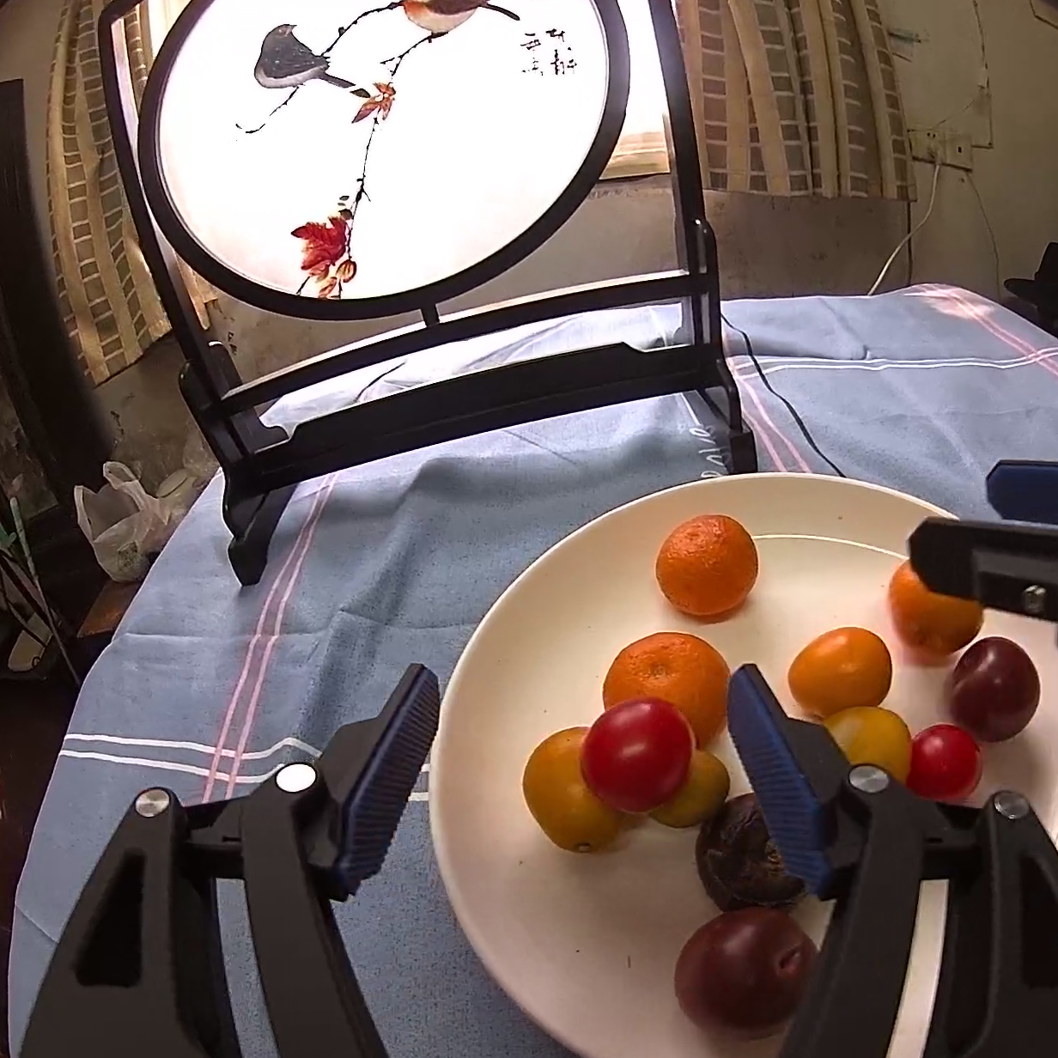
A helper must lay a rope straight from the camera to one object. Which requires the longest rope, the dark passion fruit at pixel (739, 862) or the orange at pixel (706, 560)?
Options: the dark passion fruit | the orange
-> the orange
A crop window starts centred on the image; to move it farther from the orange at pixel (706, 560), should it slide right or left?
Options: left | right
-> left
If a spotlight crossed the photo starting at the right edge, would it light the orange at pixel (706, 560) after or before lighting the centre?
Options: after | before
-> before
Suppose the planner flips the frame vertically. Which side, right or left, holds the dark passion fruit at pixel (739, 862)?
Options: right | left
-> right
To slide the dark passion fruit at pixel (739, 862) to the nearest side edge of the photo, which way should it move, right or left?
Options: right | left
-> right
